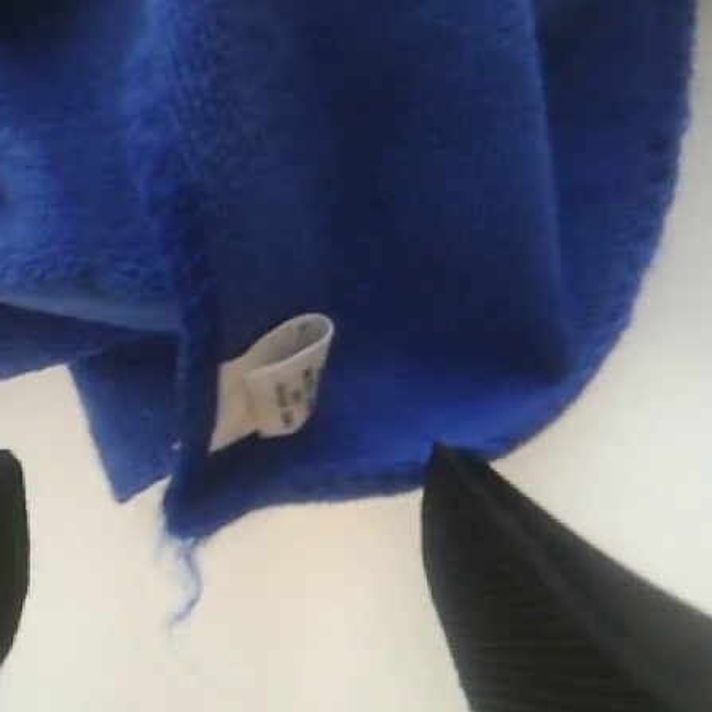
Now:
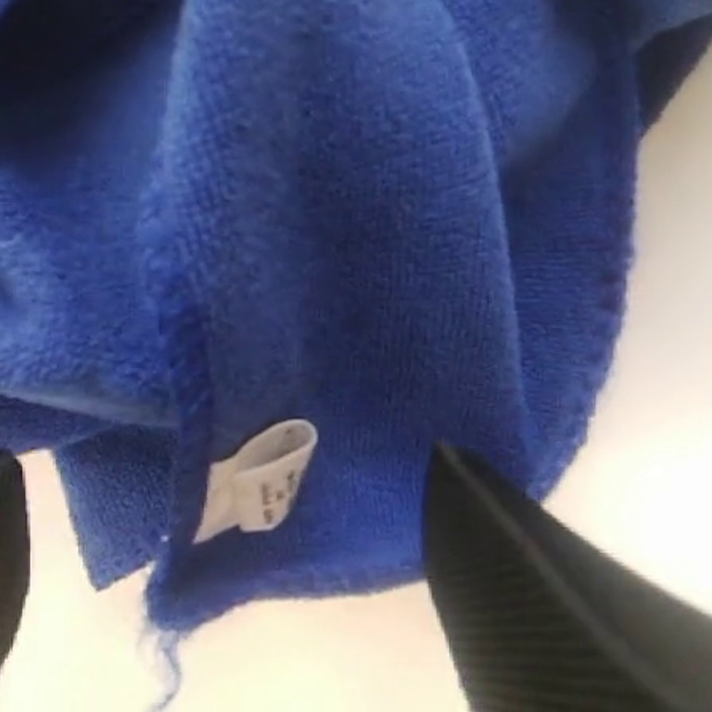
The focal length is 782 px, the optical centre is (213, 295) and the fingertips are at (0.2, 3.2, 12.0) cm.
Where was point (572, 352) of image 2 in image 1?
[617, 230]
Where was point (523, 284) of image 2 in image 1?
[562, 155]
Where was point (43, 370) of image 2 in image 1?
[38, 270]
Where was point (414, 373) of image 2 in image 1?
[441, 259]
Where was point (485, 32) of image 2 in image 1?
out of view
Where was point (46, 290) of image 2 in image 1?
[37, 185]
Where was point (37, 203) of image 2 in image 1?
[25, 92]
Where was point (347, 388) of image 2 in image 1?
[367, 277]
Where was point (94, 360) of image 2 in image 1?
[91, 258]
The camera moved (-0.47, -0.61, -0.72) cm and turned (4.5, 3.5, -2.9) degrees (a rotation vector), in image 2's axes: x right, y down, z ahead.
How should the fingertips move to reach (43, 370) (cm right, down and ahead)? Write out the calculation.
In image 1: (38, 270)
Lens distortion: small
With the camera's turn undone = (38, 270) rotated by (-4.5, -3.5, 2.9) degrees = (-13, 321)
Shift in x = -13 - 43 = -56 px
Pixels from centre = -13 - 213 = -226 px
Depth = (focal length * move right - pixels from centre * move ahead) / shift = (782 * (-0.47) - (-226) * (-0.72)) / (-56) = (-367.54 - 162.72) / (-56) = -530.26 / (-56) = 9.5 cm
Right of the camera = (x - centre x) * depth / focal length = (43 - 213) * 9.5 / 782 = -2.1 cm
Down from the camera = (y - centre y) * depth / focal length = (370 - 295) * 9.5 / 782 = 0.9 cm
Offset = (right, down, depth) - fingertips = (-2.1, 0.9, 9.5) - (0.2, 3.2, 12.0) = (-2.3, -2.3, -2.5) cm
Would closing now pinch that exact spot? no
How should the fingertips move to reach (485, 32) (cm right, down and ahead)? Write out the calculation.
In image 1: out of view, so can't triangulate
Depth by eye: about 13.0 cm
Right of the camera = (x - centre x) * depth / focal length = (485 - 213) * 13.0 / 782 = 4.5 cm
Down from the camera = (y - centre y) * depth / focal length = (32 - 295) * 13.0 / 782 = -4.4 cm
Offset = (right, down, depth) - fingertips = (4.5, -4.4, 13.0) - (0.2, 3.2, 12.0) = (4.3, -7.6, 1.0) cm
Would closing now pinch that exact spot? no
